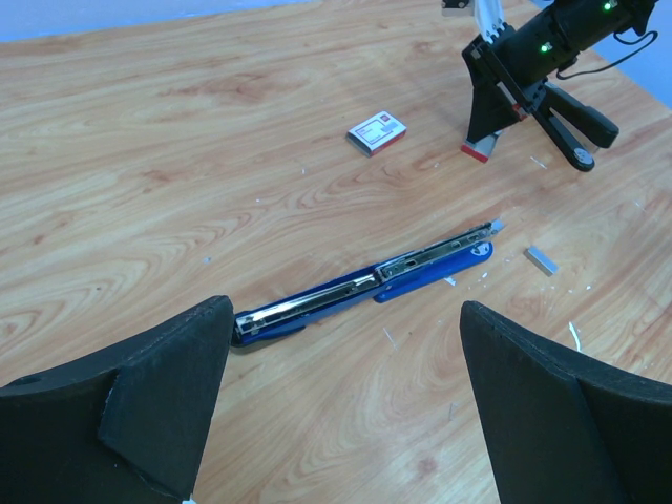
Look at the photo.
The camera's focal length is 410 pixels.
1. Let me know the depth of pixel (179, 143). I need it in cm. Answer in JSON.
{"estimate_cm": 43}
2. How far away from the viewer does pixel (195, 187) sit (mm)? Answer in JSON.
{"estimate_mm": 401}
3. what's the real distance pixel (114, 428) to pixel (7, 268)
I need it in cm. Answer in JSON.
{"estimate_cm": 33}
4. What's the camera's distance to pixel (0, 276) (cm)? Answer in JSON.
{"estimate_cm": 32}
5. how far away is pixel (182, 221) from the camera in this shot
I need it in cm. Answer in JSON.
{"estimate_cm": 38}
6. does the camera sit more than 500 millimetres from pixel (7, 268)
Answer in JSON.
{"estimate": false}
